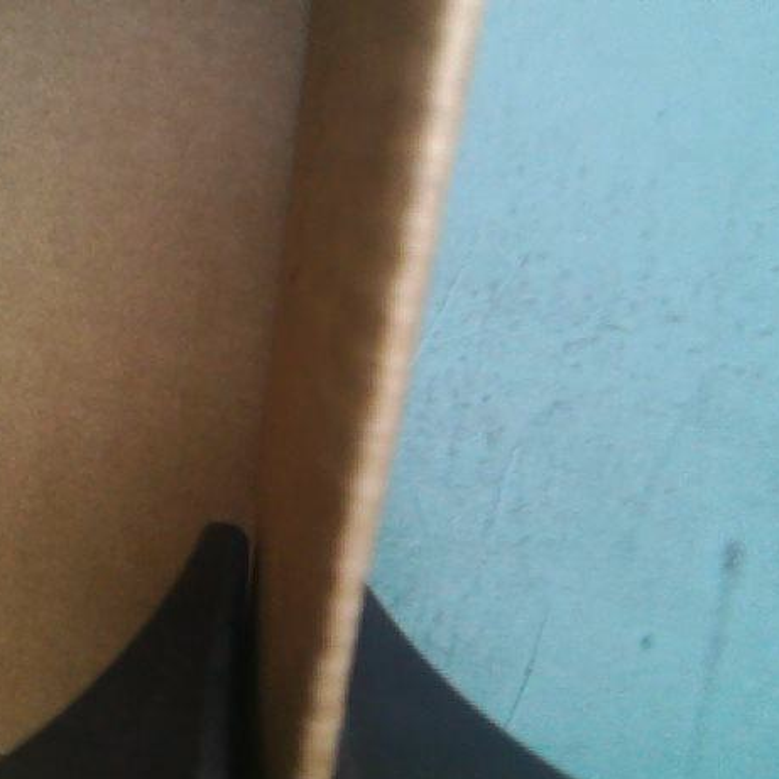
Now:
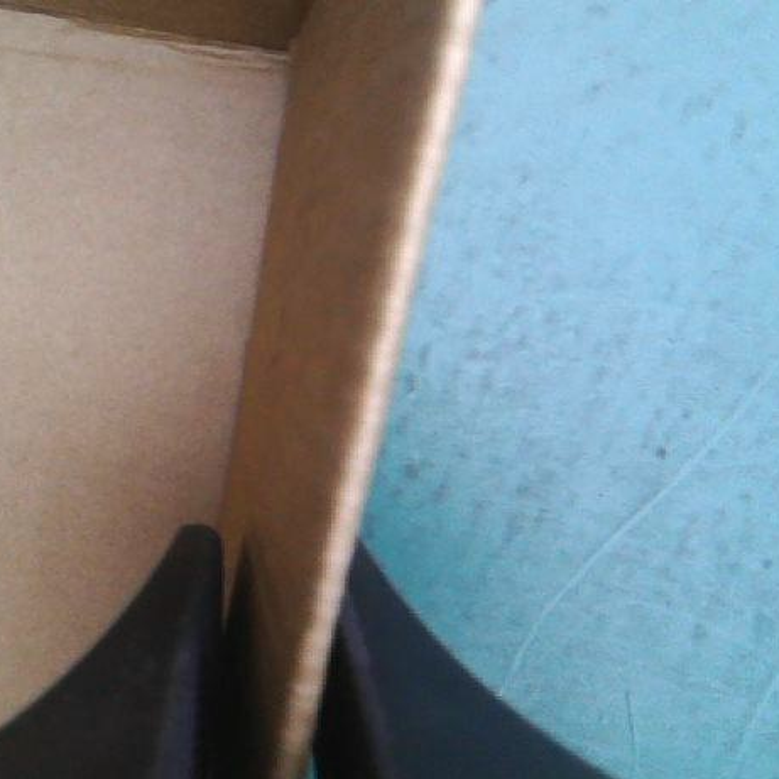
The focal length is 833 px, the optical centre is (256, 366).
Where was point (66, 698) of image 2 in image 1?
on the gripper
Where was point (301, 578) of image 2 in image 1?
on the gripper
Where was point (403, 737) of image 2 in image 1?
on the gripper
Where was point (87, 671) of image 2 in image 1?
on the gripper
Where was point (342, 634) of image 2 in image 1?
on the gripper
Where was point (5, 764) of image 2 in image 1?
on the gripper
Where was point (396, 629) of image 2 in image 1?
on the gripper
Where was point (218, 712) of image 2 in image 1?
on the gripper
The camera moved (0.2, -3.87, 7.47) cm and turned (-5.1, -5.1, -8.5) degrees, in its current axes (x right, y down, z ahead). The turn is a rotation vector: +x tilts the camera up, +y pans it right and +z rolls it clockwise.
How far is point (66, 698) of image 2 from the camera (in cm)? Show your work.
In image 1: it moves with the camera, so can't triangulate
Depth ≈ 7.6 cm
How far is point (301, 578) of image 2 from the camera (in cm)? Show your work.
In image 1: it moves with the camera, so can't triangulate
Depth ≈ 8.7 cm
